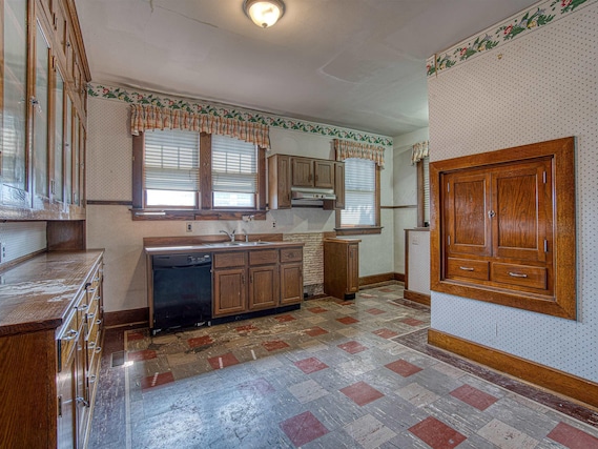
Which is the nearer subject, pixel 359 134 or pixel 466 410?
pixel 466 410

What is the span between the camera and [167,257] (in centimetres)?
343

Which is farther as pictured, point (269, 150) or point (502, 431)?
point (269, 150)

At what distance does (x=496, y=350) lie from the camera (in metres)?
2.56

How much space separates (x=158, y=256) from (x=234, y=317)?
1186 millimetres

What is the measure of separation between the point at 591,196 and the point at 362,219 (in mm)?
3800

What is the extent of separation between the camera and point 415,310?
4.21 meters

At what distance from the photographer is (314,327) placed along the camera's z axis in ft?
11.9

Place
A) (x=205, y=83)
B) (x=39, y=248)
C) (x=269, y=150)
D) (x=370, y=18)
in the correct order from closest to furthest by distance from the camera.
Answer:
1. (x=370, y=18)
2. (x=39, y=248)
3. (x=205, y=83)
4. (x=269, y=150)

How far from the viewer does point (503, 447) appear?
1692 millimetres

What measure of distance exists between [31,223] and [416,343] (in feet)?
12.4

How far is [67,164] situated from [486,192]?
3.42 metres

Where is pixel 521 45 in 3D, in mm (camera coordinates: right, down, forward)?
(1746, -1400, 2404)

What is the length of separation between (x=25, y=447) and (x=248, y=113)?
423 cm

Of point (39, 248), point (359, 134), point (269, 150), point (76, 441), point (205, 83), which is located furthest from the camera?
point (359, 134)

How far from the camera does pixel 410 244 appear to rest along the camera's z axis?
4714 millimetres

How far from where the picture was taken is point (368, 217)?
19.2 feet

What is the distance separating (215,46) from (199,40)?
16cm

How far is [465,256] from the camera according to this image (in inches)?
112

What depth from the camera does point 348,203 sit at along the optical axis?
5.63m

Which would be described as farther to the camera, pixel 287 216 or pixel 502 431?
pixel 287 216

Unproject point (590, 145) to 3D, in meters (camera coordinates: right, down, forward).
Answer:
(1.96, -0.53, 2.06)

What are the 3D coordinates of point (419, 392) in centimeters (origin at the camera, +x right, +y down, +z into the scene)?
(88, 122, 224)
